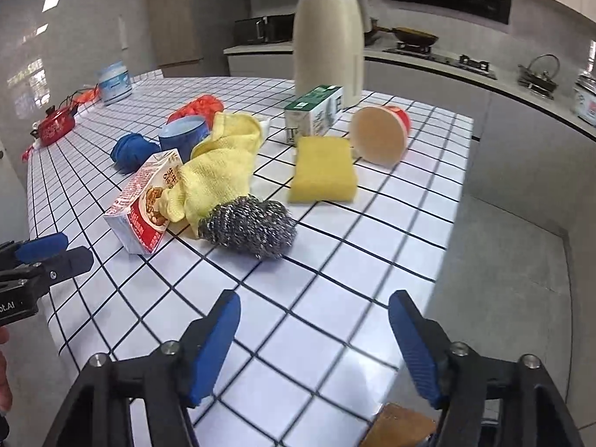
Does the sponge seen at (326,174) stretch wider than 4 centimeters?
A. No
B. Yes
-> B
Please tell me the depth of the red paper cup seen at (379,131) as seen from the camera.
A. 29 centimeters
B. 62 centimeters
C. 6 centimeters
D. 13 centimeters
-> A
